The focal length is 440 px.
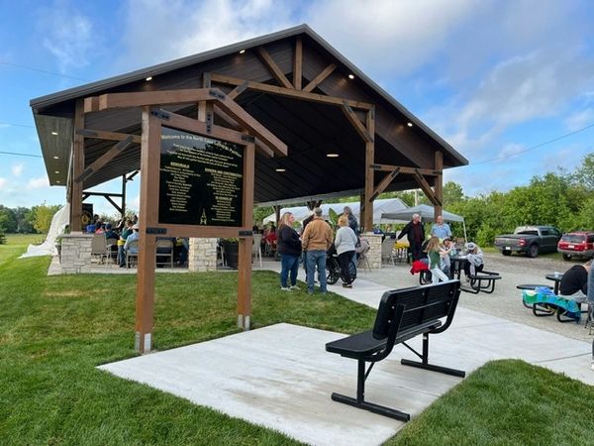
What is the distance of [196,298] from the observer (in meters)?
7.31

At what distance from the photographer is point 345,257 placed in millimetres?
9031

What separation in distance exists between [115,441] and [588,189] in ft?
126

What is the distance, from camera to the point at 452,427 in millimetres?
2871

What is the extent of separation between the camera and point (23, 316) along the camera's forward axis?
581cm

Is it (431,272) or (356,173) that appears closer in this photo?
(431,272)

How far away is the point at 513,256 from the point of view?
74.3 feet

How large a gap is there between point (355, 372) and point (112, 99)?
333 centimetres

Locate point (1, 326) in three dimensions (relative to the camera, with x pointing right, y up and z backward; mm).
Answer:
(-3540, -1239, -5320)

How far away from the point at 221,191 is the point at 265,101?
9729mm

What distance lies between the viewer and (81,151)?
31.7 ft

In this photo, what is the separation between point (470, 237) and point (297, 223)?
1337 cm

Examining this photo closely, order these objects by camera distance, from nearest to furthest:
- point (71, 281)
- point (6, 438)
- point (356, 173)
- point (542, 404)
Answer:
point (6, 438) → point (542, 404) → point (71, 281) → point (356, 173)

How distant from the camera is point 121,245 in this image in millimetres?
11828

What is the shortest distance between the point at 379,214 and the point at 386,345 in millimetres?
18886

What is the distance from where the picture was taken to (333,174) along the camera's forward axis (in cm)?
1964

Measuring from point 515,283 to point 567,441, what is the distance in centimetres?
918

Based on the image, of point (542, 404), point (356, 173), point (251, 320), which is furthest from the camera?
point (356, 173)

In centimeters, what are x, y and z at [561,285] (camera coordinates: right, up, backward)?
(395, -94, -662)

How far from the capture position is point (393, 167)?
14.0 m

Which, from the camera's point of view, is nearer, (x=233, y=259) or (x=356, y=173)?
(x=233, y=259)

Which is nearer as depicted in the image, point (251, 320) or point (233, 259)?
point (251, 320)

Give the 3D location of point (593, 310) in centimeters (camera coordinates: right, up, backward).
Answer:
(380, -112, -570)
